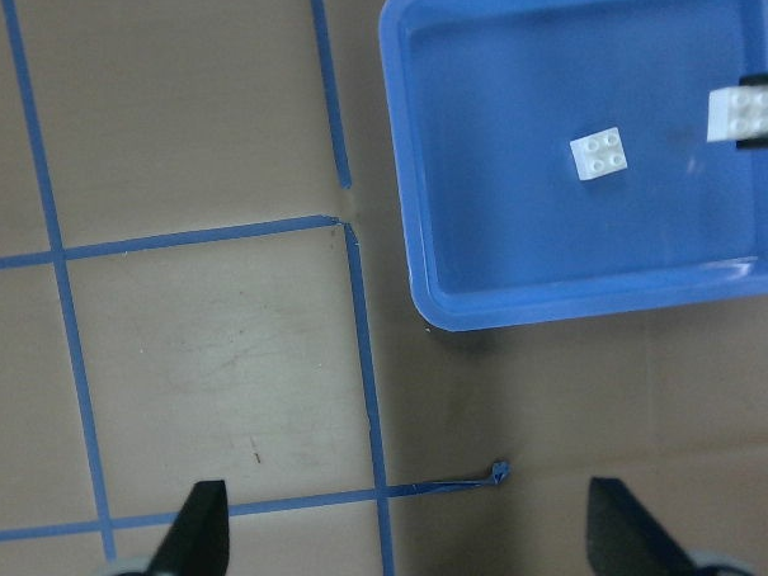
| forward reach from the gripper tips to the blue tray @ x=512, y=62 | 333 millimeters |
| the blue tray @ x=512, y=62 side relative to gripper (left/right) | right |
